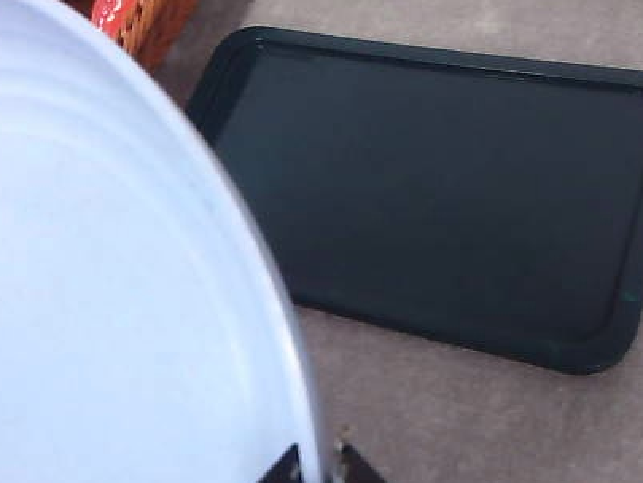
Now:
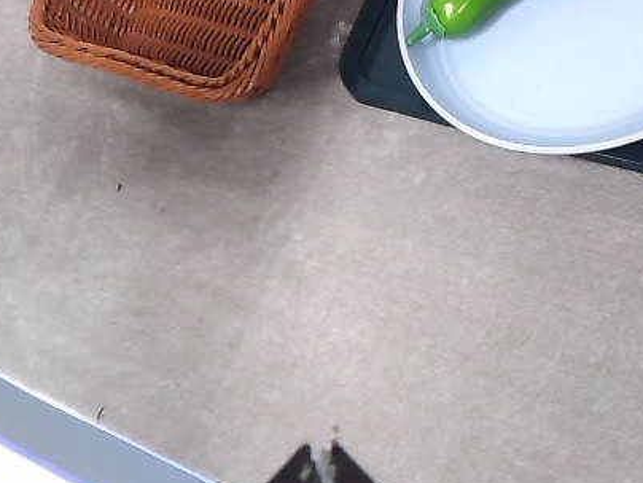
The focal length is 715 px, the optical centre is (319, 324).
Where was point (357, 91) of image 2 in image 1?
hidden
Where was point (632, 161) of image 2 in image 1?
[445, 334]
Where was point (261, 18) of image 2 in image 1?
hidden
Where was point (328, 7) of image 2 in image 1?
hidden
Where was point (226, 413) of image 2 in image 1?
out of view
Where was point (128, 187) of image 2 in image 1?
out of view
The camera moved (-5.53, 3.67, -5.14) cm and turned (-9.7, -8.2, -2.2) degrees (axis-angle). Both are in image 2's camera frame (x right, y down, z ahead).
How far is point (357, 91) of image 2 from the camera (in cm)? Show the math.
Same point in image 1: hidden, so can't triangulate
Depth by eye ≈ 44.7 cm
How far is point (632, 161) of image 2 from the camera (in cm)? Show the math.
Same point in image 1: (445, 334)
Lens distortion: small
With the camera's turn undone = (445, 334) rotated by (9.7, 8.2, 2.2) degrees = (558, 217)
Parallax in x = 558 - 632 = -74 px
Pixels from centre = 558 - 319 = 239 px
Depth = (focal length · move right - pixels from centre · move ahead) / parallax = (715 · (-5.53) - 239 · (-5.14)) / (-74) = (-3953.95 - (-1228.46)) / (-74) = -2725.49 / (-74) = 36.8 cm
